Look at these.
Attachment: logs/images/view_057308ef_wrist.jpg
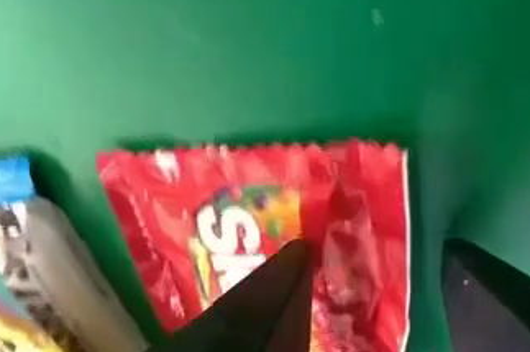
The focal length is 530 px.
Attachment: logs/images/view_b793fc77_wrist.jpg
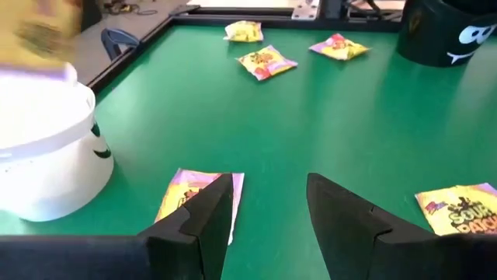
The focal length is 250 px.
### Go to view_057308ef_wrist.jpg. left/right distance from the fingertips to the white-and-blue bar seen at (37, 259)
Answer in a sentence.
Taken left-right from the claw, the white-and-blue bar seen at (37, 259) is located 8.7 centimetres left.

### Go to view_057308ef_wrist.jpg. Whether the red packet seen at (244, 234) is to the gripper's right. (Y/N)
N

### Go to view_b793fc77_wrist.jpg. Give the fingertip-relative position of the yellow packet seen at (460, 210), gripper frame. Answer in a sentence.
To bring the fingertips to the yellow packet seen at (460, 210), the gripper must move 17.8 centimetres right, 7.8 centimetres down and 9.4 centimetres forward.

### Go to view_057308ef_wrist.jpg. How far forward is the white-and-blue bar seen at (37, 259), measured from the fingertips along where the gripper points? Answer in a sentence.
The white-and-blue bar seen at (37, 259) lies ahead of the gripper tips, along the gripper axis, by 2.3 centimetres.

